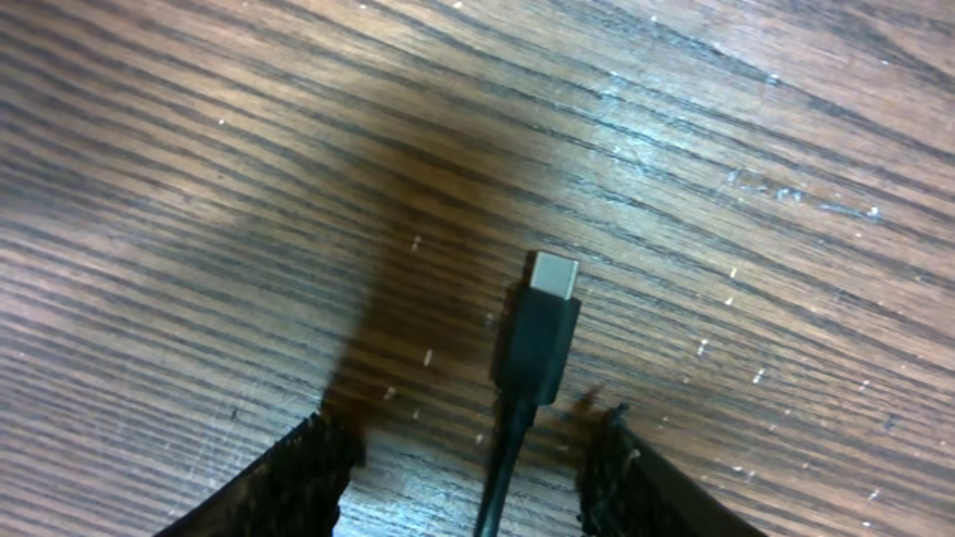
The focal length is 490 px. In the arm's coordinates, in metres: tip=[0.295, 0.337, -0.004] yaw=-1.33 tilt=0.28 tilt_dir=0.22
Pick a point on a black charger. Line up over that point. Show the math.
Black charger: at (533, 351)
Spot straight below the gripper: (472, 434)
Offset right in the picture: about 0.012 m
Offset up in the picture: about 0.018 m
Picture right, in the arm's axes = (cos(yaw), sin(yaw)) = (cos(-1.33), sin(-1.33)) = (0.238, -0.971)
Picture up, in the arm's axes = (-sin(yaw), cos(yaw)) = (0.971, 0.238)
Move = offset right * picture right + offset up * picture up = 0.012 * (0.238, -0.971) + 0.018 * (0.971, 0.238) = (0.020, -0.007) m
New position = tip + move = (0.295, 0.337) + (0.020, -0.007) = (0.315, 0.330) m
Distance to move = sqrt(0.020^2 + (-0.007)^2) = 0.021 m
Lined up to begin with (within 0.02 m)? 0.021 >= 0.02, so no
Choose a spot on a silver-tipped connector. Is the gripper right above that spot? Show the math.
Silver-tipped connector: at (551, 284)
Spot straight below the gripper: (472, 434)
Offset right in the picture: about 0.015 m
Offset up in the picture: about 0.031 m
Picture right, in the arm's axes = (cos(yaw), sin(yaw)) = (cos(-1.33), sin(-1.33)) = (0.238, -0.971)
Picture up, in the arm's axes = (-sin(yaw), cos(yaw)) = (0.971, 0.238)
Move = offset right * picture right + offset up * picture up = 0.015 * (0.238, -0.971) + 0.031 * (0.971, 0.238) = (0.034, -0.007) m
New position = tip + move = (0.295, 0.337) + (0.034, -0.007) = (0.329, 0.330) m
Distance to move = sqrt(0.034^2 + (-0.007)^2) = 0.035 m
Lined up (within 0.02 m)? 0.035 >= 0.02, so no
